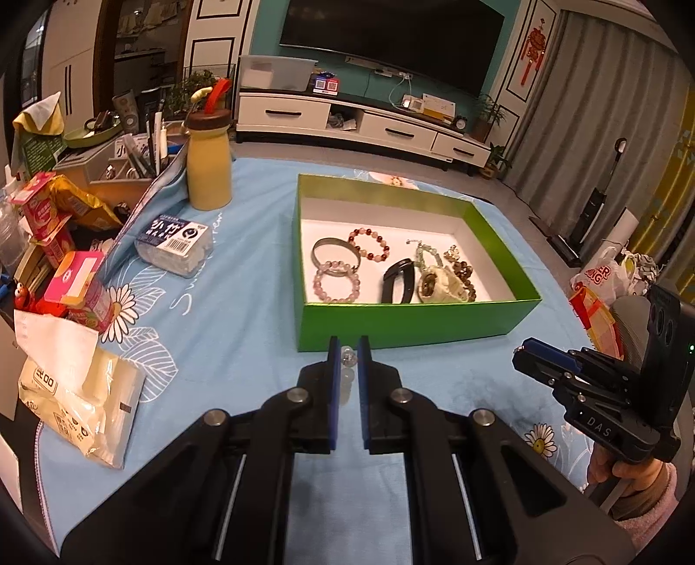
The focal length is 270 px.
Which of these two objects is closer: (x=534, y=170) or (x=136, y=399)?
(x=136, y=399)

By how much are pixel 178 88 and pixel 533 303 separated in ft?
6.723

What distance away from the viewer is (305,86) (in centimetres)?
140.1

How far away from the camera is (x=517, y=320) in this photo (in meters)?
0.281

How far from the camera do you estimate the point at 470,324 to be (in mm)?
254

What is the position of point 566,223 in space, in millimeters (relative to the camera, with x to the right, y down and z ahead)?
(1935, -464, 1739)

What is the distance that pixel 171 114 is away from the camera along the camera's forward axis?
128.0 cm

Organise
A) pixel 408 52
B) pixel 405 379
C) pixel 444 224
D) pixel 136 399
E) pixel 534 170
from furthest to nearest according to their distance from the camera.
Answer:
1. pixel 534 170
2. pixel 408 52
3. pixel 444 224
4. pixel 405 379
5. pixel 136 399

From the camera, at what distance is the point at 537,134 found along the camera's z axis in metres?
1.874

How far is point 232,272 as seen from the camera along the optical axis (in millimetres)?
278

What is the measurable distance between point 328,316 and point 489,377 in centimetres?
20.5

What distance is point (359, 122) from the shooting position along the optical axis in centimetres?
166.0

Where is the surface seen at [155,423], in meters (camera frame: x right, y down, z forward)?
(-0.156, 0.120, 0.150)

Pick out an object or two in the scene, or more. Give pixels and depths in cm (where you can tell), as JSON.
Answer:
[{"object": "clear bead bracelet", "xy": [347, 356]}, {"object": "yellow bottle", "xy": [208, 167], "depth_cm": 30.6}, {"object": "tissue pack", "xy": [173, 245], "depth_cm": 24.4}, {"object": "green box", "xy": [416, 324], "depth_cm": 23.1}, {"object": "brown bead strand", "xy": [462, 271]}, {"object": "blue tablecloth", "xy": [243, 321], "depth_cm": 24.1}]

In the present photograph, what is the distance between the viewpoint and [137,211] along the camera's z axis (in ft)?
0.782

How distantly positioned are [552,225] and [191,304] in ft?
8.788

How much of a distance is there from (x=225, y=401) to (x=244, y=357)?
4.5cm

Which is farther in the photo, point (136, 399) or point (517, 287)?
point (517, 287)
